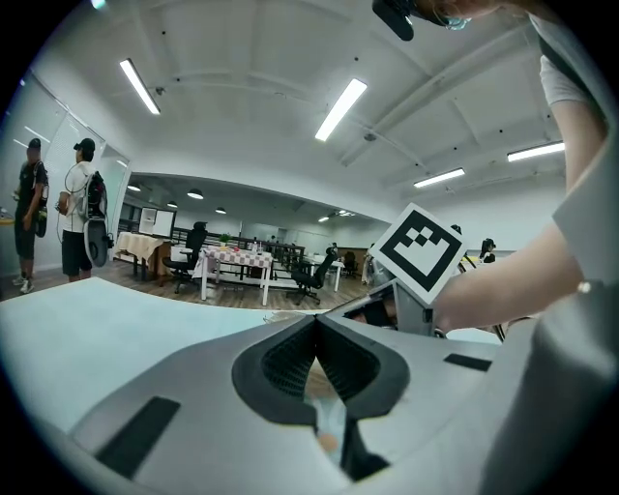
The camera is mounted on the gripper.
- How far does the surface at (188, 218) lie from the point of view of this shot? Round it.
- 4.29 m
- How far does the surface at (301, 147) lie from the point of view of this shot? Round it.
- 3.14 m
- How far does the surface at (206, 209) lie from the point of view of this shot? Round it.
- 4.46 m
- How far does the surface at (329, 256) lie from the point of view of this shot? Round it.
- 2.65 m
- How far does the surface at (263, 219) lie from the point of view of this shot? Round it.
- 4.88 m
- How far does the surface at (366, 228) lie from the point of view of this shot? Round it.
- 5.20 m
